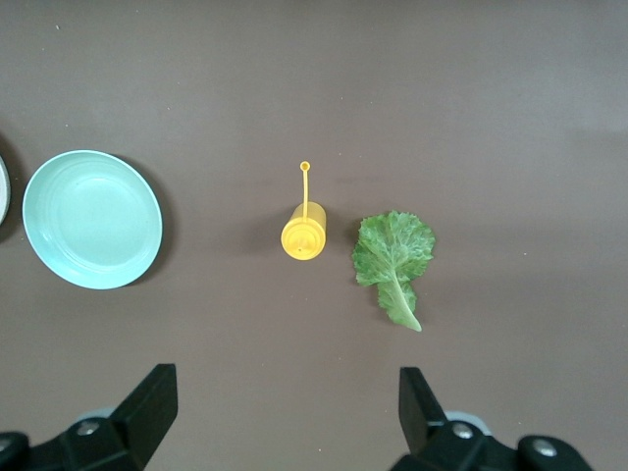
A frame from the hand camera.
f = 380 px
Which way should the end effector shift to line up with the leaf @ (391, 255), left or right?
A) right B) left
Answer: A)
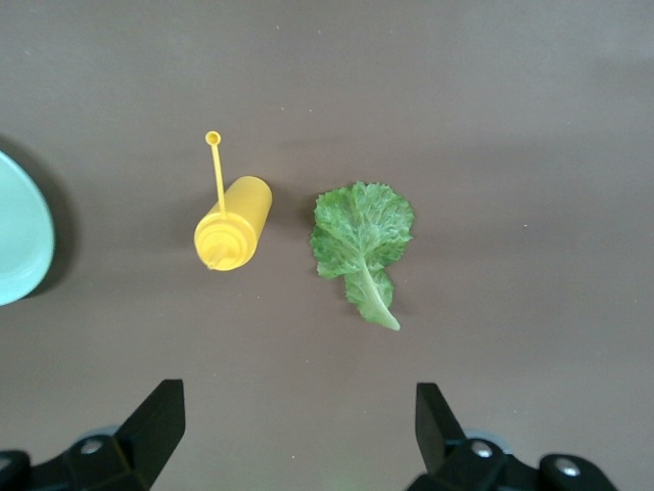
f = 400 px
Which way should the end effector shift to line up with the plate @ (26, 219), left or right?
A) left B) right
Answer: A)
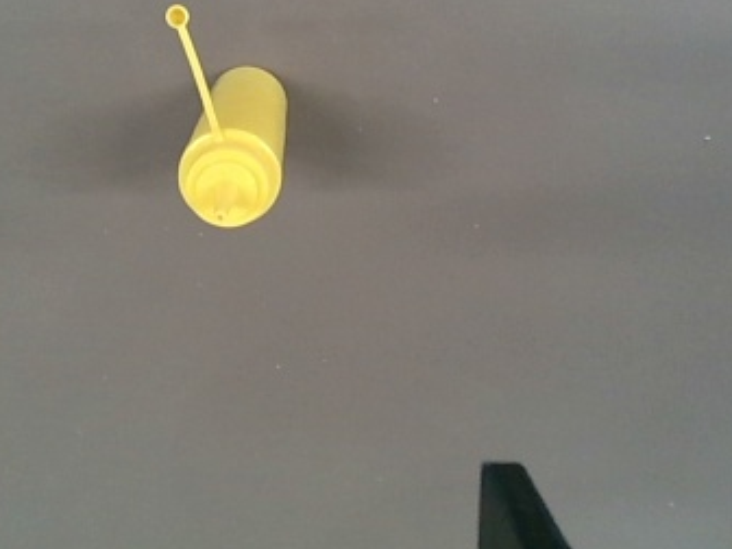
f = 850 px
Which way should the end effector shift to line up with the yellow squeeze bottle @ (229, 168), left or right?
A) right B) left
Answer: B)
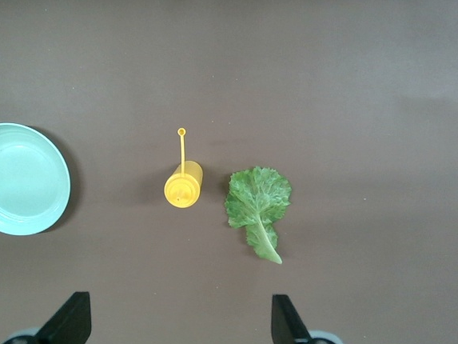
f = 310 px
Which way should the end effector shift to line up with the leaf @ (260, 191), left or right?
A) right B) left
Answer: A)
